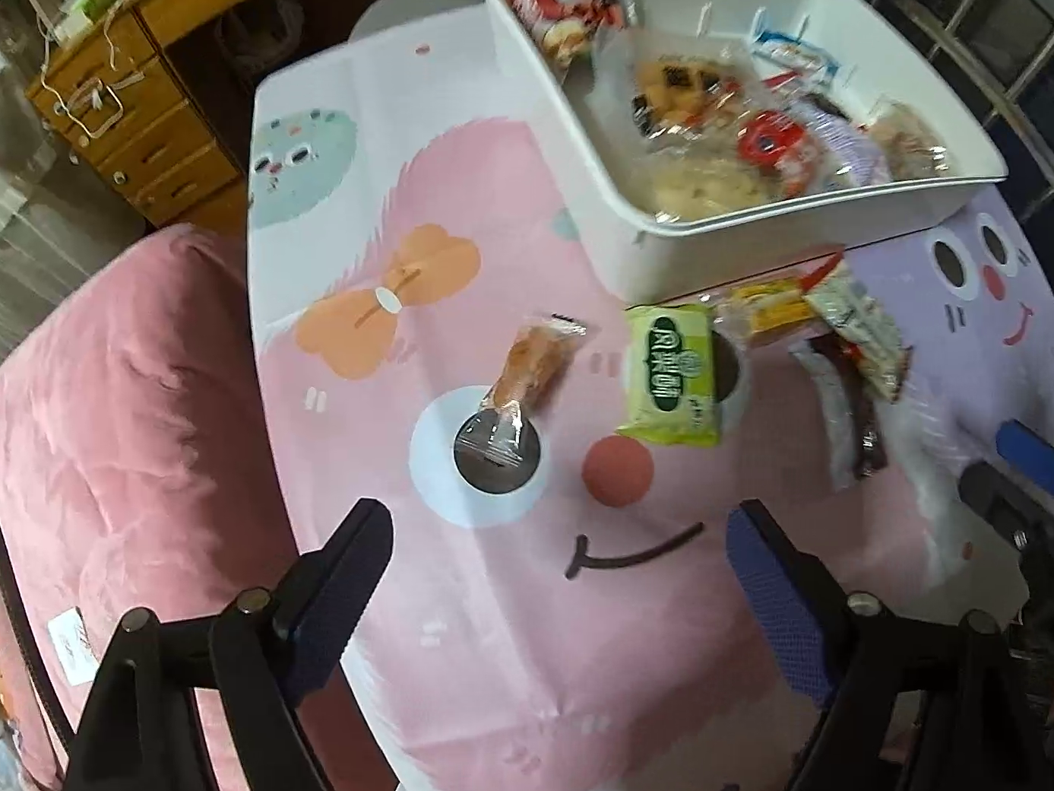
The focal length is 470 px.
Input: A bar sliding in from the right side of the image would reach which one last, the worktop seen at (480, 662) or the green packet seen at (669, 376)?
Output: the worktop
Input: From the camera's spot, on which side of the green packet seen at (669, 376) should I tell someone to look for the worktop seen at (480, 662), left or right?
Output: left
